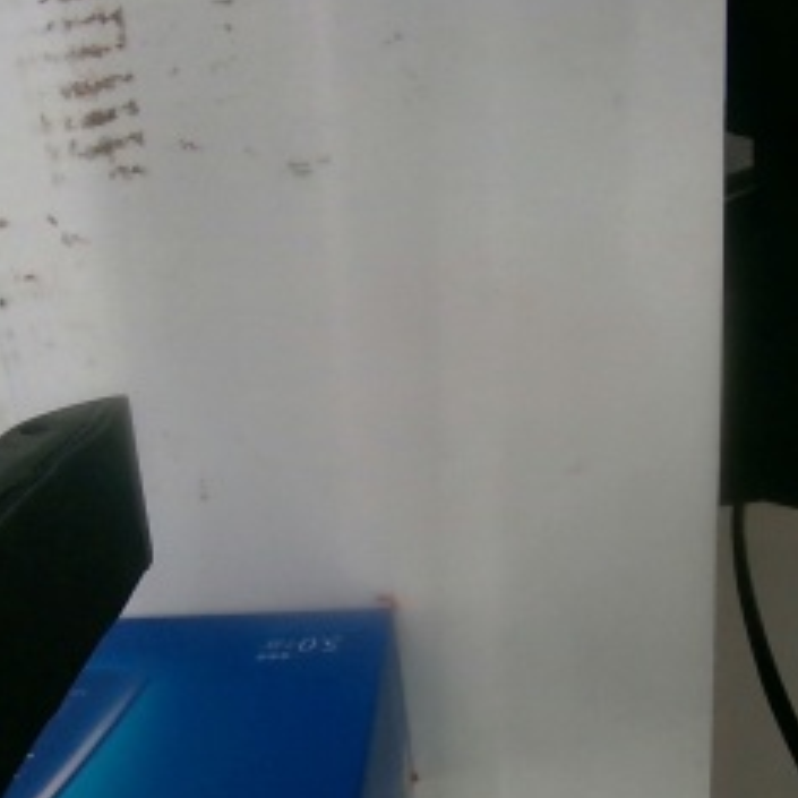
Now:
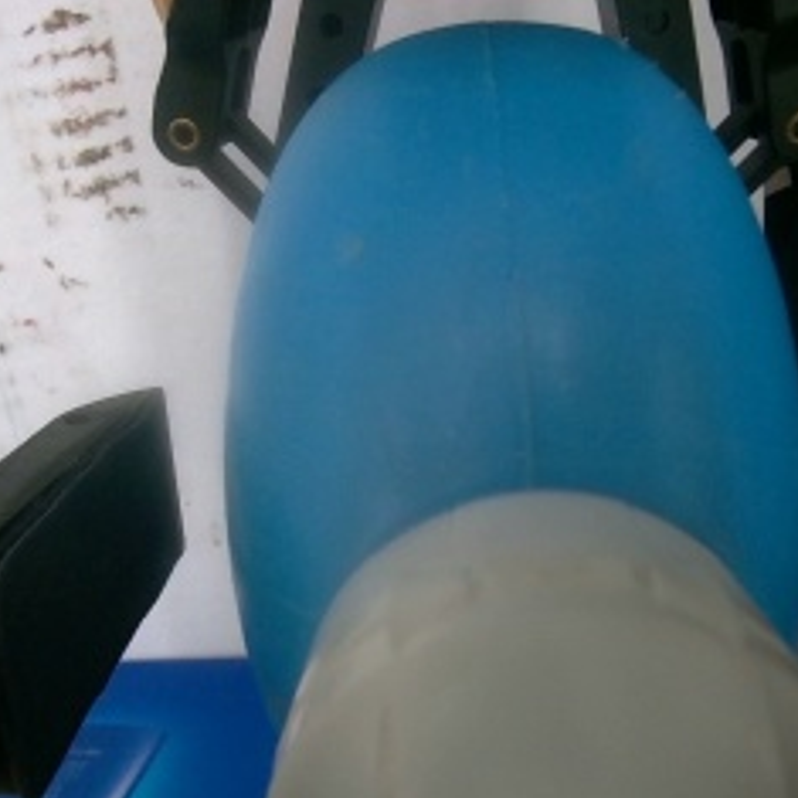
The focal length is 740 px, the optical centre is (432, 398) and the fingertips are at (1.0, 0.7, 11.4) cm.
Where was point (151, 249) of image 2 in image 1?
[151, 207]
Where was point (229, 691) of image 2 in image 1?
[214, 642]
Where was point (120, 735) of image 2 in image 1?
[105, 678]
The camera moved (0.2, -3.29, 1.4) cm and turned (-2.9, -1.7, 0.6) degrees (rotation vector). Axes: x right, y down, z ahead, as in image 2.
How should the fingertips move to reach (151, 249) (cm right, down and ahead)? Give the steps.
Same point in image 1: (151, 207)
Lens distortion: small
Without the rotation = (151, 207) rotated by (2.9, 1.7, -0.6) degrees = (170, 172)
Disparity in y = 172 − 249 = -77 px
Pixels from centre = 172 − 398 = -226 px
Depth = (focal length × move down − pixels from centre × move ahead) / disparity = (740 × (-3.29) − (-226) × 1.4) / (-77) = (-2434.6 − (-316.4)) / (-77) = -2118.2 / (-77) = 27.5 cm
Right of the camera = (x − centre x) × depth / focal length = (151 − 432) × 27.5 / 740 = -10.4 cm
Down from the camera = (y − centre y) × depth / focal length = (249 − 398) × 27.5 / 740 = -5.5 cm
From the fingertips = (right, down, depth) − fingertips = (-10.4, -5.5, 27.5) − (1.0, 0.7, 11.4) = (-11.4, -6.2, 16.1) cm
If I closed now, would that point be between the fingertips? no
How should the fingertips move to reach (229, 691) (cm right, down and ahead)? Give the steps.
Same point in image 1: (214, 642)
Lens distortion: small
Without the rotation = (214, 642) rotated by (2.9, 1.7, -0.6) degrees = (243, 601)
Disparity in y = 601 − 691 = -90 px
Pixels from centre = 601 − 398 = 203 px
Depth = (focal length × move down − pixels from centre × move ahead) / disparity = (740 × (-3.29) − 203 × 1.4) / (-90) = (-2434.6 − 284.2) / (-90) = -2718.8 / (-90) = 30.2 cm
Right of the camera = (x − centre x) × depth / focal length = (229 − 432) × 30.2 / 740 = -8.3 cm
Down from the camera = (y − centre y) × depth / focal length = (691 − 398) × 30.2 / 740 = 12.0 cm
From the fingertips = (right, down, depth) − fingertips = (-8.3, 12.0, 30.2) − (1.0, 0.7, 11.4) = (-9.3, 11.3, 18.8) cm
If I closed now, would that point be between the fingertips? no
